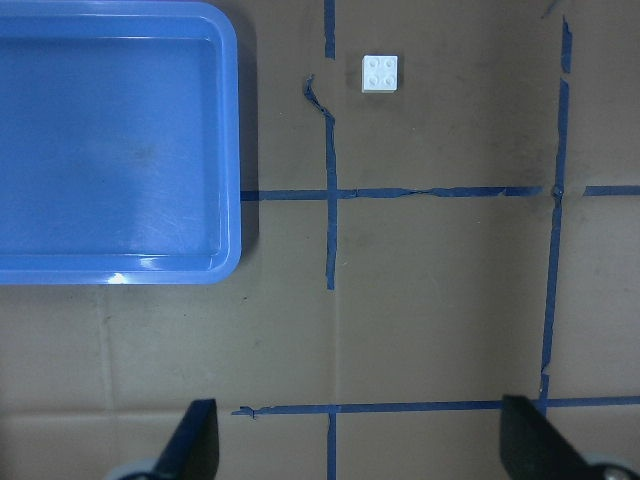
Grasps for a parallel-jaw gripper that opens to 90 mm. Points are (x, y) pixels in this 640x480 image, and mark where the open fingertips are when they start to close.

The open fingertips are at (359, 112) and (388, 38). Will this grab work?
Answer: Yes

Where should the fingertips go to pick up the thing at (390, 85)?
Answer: [[350, 76], [404, 75]]

